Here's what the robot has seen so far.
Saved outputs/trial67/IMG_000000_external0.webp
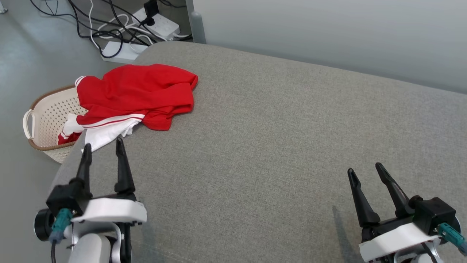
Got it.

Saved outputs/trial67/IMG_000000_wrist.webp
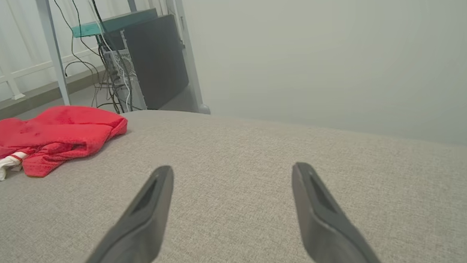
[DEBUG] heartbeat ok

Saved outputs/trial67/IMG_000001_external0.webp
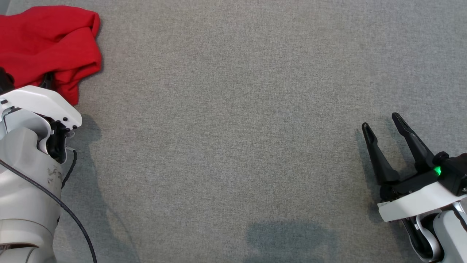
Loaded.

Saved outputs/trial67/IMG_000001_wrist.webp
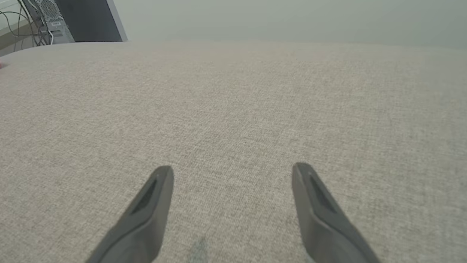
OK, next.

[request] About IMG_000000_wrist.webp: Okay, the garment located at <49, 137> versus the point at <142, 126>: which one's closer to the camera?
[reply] The nearer one is the garment located at <49, 137>.
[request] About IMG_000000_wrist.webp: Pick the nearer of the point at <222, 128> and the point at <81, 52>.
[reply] The point at <222, 128> is closest.
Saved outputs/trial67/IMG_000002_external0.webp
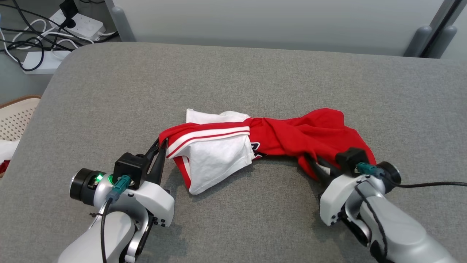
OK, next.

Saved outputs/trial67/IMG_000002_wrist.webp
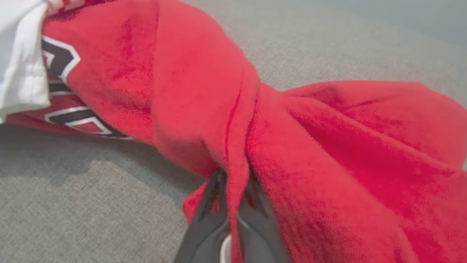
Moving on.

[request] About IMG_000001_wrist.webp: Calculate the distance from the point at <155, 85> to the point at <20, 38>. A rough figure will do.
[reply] 2.6 meters
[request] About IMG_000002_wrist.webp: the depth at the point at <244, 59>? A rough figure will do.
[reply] Somewhere near 0.1 meters.
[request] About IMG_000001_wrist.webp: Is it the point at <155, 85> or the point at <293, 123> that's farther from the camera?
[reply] The point at <155, 85> is the more distant one.
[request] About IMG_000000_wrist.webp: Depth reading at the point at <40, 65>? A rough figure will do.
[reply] Looks like 2.4 meters.
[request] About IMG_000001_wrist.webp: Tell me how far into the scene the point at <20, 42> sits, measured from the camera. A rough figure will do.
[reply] Depth: 2.2 meters.
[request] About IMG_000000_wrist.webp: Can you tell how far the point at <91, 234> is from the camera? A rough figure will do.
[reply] It's about 0.3 meters away.
